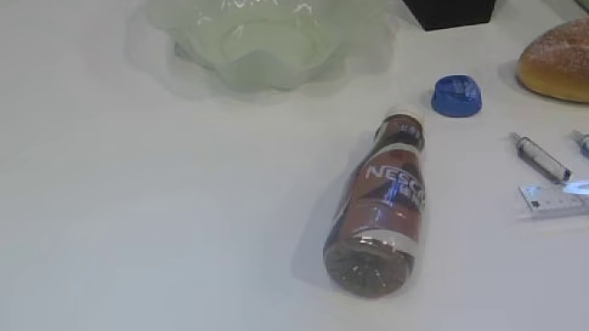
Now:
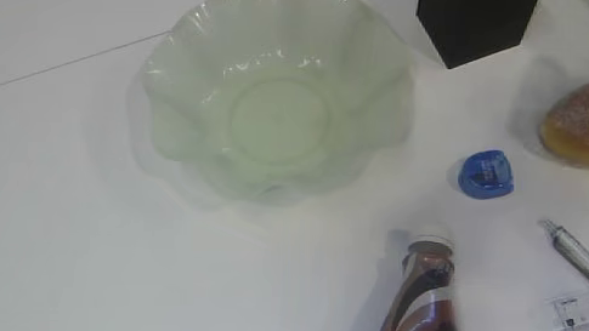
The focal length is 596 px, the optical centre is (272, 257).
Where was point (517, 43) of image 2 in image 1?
[487, 20]
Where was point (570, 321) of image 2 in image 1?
[534, 203]
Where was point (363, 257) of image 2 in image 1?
[336, 146]
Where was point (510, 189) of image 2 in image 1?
[479, 107]
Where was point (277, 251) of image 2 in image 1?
[252, 134]
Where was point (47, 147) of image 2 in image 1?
[44, 41]
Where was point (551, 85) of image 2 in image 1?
[517, 50]
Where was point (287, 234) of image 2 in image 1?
[264, 123]
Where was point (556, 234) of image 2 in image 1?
[521, 143]
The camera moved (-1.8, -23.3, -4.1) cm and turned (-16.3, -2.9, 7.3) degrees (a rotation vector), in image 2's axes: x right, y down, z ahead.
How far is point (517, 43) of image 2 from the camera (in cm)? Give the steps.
Match in image 1: (487, 20)
Lens distortion: small
Without the rotation = (487, 20) rotated by (16.3, 2.9, -7.3) degrees = (515, -252)
Shift in y = -252 - 43 = -295 px
Pixels from centre = -252 - 257 = -509 px
Depth = (focal length · move down - pixels from centre · move ahead) / shift = (596 · (-23.3) - (-509) · (-4.1)) / (-295) = (-13886.8 - 2086.9) / (-295) = -15973.7 / (-295) = 54.1 cm
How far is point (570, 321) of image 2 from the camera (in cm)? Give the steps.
Match in image 1: (534, 203)
Lens distortion: small
Without the rotation = (534, 203) rotated by (16.3, 2.9, -7.3) degrees = (572, -21)
Shift in y = -21 - 321 = -342 px
Pixels from centre = -21 - 257 = -278 px
Depth = (focal length · move down - pixels from centre · move ahead) / shift = (596 · (-23.3) - (-278) · (-4.1)) / (-342) = (-13886.8 - 1139.8) / (-342) = -15026.6 / (-342) = 43.9 cm
